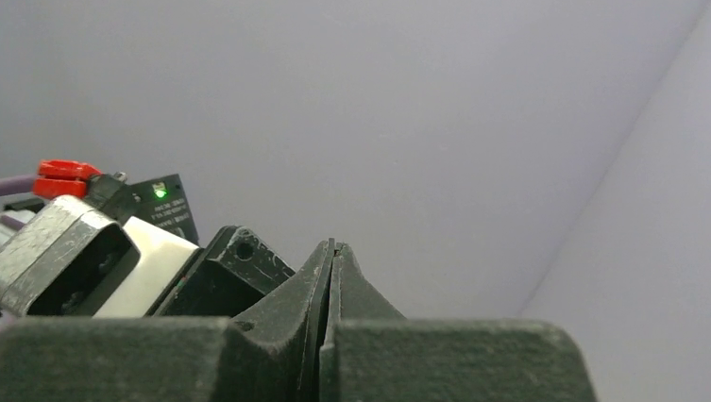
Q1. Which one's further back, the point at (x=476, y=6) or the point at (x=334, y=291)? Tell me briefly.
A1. Farther: the point at (x=476, y=6)

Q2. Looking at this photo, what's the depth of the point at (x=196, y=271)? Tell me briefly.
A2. Depth: 6.9 in.

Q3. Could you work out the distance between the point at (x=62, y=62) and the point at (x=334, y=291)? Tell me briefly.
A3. Around 22.2 in, point to point.

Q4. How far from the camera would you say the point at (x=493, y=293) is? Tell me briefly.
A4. The camera is 34.8 in from the point at (x=493, y=293).

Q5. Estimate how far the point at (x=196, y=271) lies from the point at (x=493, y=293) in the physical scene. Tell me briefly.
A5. That's roughly 32.0 in.

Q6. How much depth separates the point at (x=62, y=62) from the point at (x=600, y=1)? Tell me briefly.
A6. Estimated 4.8 in.

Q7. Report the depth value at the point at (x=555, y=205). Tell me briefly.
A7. Estimated at 31.4 in.

